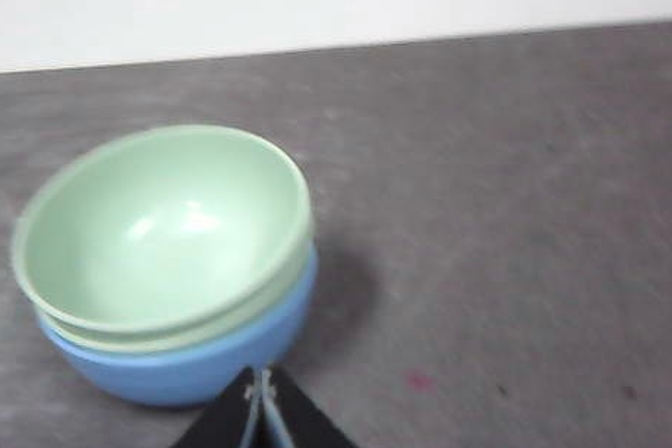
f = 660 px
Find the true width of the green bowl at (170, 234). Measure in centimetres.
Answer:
13.1 centimetres
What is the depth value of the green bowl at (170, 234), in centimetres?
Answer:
38.3 centimetres
